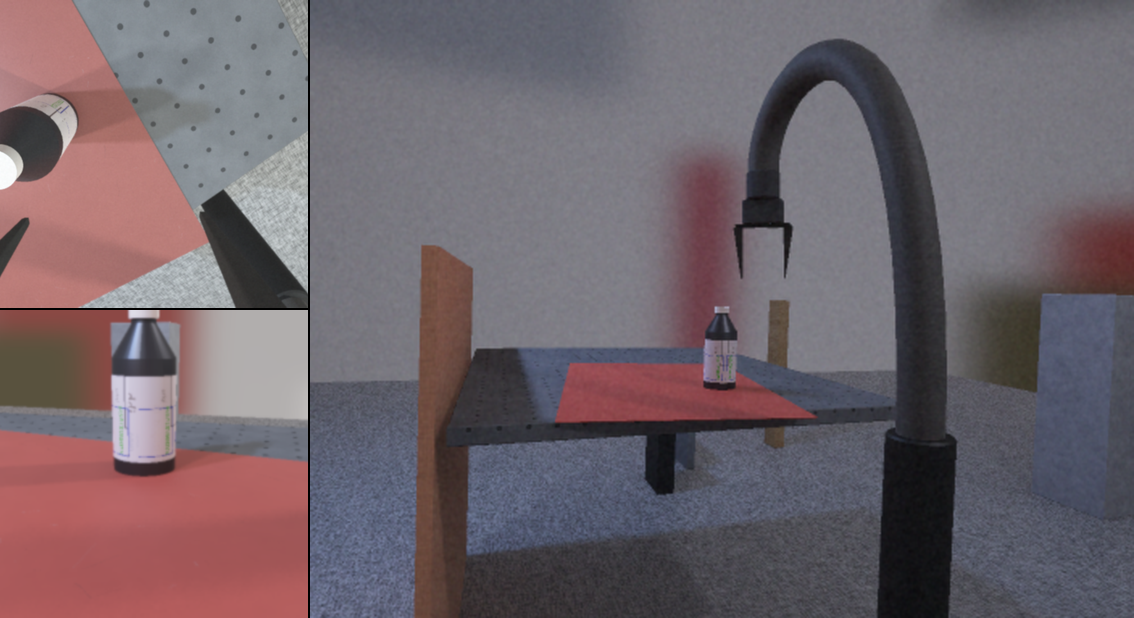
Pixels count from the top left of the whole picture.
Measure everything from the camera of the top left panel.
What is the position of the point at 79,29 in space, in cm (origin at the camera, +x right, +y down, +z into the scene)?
(-8.8, -14.7, 30.6)

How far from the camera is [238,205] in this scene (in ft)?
3.976

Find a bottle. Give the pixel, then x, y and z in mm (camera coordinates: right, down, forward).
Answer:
(25, 141), at (-101, -10, 201)

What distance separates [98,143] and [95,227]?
134 mm

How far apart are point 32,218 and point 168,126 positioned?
0.240 meters

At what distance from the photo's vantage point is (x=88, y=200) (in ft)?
1.251

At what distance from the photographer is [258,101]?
364 mm

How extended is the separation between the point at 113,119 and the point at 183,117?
9.3 centimetres

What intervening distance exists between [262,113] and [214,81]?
84 millimetres

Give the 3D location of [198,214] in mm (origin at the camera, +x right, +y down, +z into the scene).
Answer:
(200, 272, 1202)

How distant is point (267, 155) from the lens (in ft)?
1.290

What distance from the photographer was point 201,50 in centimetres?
33.2

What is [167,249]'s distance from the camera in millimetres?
427

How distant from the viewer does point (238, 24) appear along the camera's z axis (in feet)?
1.076

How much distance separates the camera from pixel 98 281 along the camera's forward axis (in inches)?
17.05
